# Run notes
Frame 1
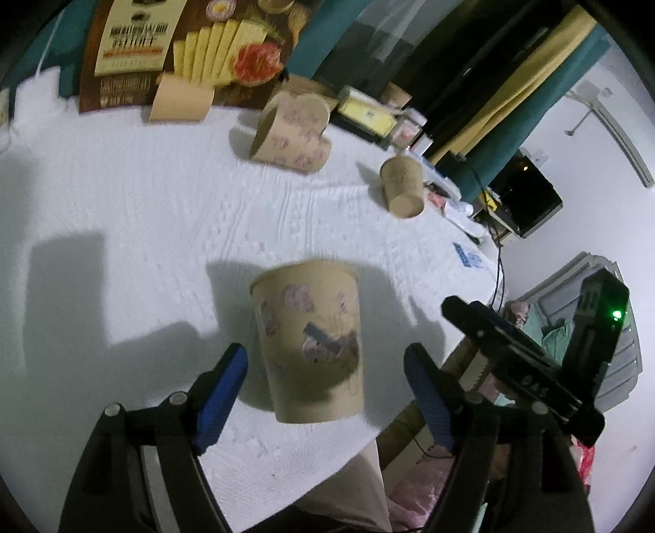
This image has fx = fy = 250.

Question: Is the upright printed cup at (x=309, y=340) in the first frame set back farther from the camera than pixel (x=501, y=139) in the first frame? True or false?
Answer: False.

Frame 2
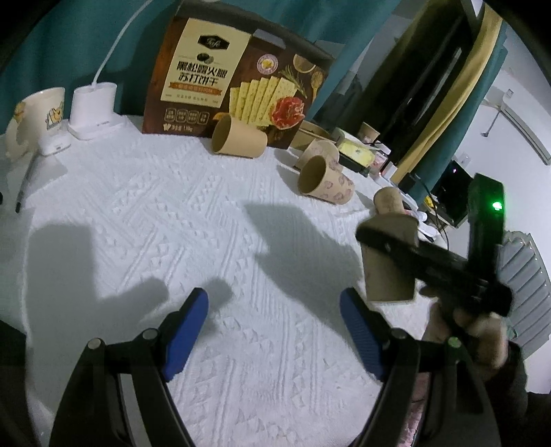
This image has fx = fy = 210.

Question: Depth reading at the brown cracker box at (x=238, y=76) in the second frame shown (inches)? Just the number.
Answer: 11.2

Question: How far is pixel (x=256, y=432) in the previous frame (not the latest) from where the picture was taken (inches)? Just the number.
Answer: 5.3

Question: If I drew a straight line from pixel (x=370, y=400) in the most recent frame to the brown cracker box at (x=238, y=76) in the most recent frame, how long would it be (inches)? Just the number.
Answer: 19.4

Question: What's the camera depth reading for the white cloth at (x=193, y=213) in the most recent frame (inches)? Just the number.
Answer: 8.8

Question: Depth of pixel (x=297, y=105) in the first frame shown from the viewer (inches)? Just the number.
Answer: 11.5

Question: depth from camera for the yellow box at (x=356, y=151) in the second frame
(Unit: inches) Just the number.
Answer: 21.5

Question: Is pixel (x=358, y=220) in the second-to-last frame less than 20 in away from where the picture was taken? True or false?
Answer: True.

